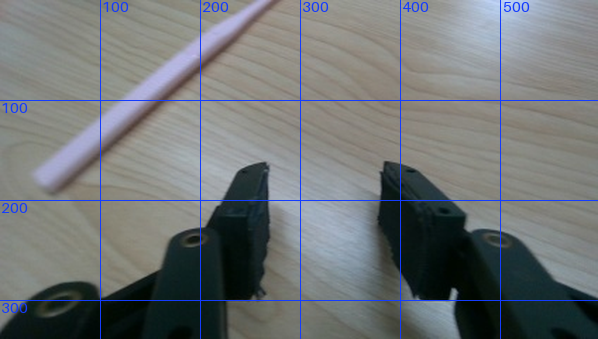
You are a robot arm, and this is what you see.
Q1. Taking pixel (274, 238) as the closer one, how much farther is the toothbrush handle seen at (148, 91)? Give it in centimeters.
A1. By about 3.4 cm.

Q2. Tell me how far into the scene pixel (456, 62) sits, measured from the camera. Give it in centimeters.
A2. I'd say 14.6 cm.

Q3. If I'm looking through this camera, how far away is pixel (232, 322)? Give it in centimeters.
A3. Depth: 10.1 cm.

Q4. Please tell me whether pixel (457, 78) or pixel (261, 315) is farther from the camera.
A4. pixel (457, 78)

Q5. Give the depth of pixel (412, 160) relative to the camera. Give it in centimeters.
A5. Close to 12.3 cm.

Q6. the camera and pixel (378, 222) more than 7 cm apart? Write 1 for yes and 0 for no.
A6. 1

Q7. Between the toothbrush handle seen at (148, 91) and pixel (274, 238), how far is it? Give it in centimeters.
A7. About 9.6 cm.

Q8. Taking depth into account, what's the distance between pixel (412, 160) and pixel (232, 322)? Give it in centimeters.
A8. Looks like 9.0 cm.

